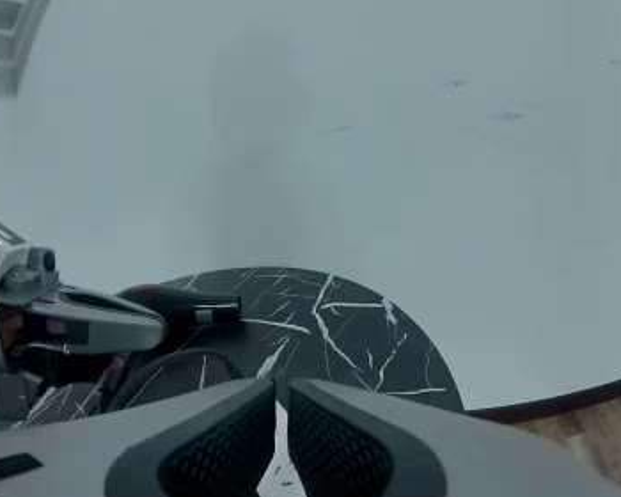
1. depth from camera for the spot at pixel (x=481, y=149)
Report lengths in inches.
21.1 in.
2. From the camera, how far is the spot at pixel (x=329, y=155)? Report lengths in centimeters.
59.8 cm.
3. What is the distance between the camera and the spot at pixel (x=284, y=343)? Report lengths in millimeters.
359 mm.
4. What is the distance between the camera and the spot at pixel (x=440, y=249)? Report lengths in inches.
24.4 in.
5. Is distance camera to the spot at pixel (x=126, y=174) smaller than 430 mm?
Nope.
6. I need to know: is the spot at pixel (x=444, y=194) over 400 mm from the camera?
Yep.
